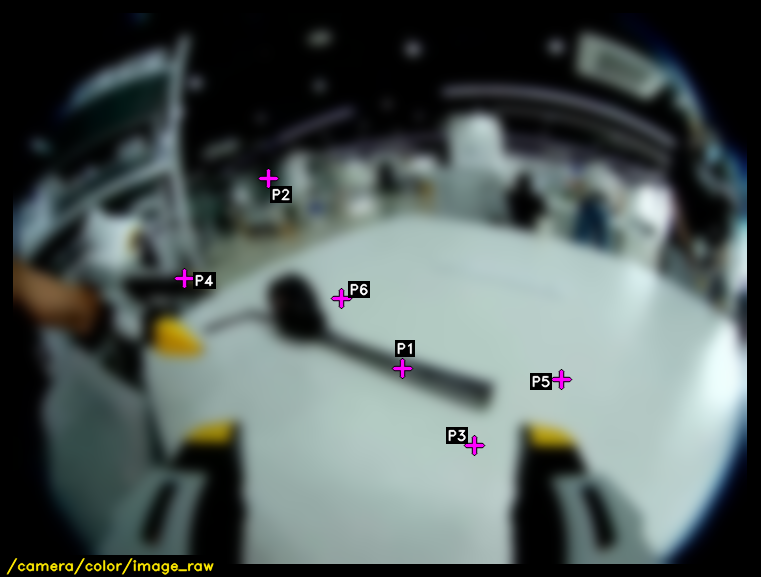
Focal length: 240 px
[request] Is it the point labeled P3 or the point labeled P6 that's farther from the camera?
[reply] The point labeled P6 is further.
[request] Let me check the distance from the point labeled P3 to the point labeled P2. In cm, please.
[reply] Around 662.1 centimetres.
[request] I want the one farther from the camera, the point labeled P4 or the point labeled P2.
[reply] The point labeled P2 is farther.
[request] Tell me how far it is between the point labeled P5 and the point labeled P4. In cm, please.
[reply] They're about 46.9 centimetres apart.
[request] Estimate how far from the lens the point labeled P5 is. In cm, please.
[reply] It's about 21.5 centimetres away.
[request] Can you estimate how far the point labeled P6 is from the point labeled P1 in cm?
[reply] Around 20.0 centimetres.
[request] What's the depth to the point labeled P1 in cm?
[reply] The point labeled P1 sits about 25.6 centimetres away.
